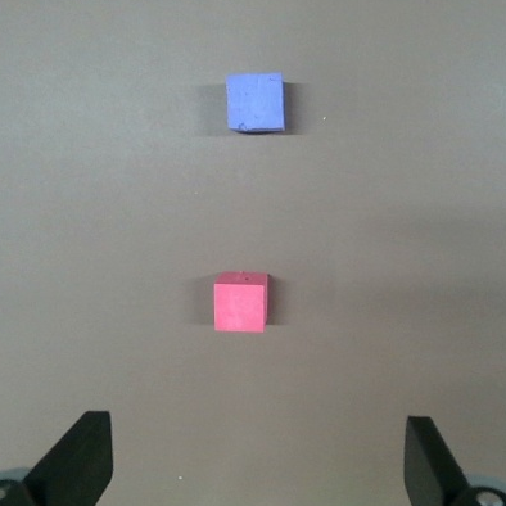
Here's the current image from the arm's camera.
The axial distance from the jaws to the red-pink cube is 0.43 m.
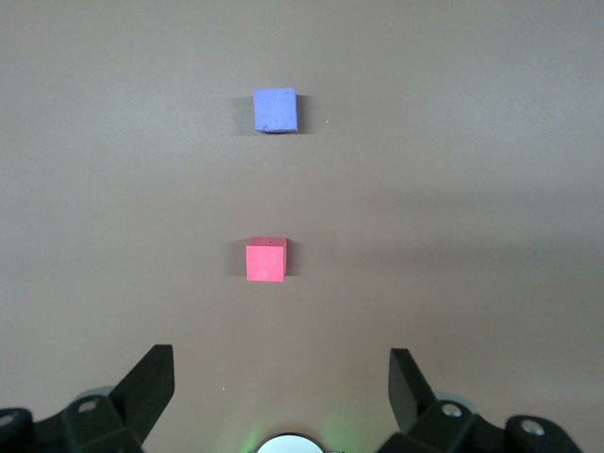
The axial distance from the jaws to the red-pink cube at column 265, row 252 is 0.42 m.
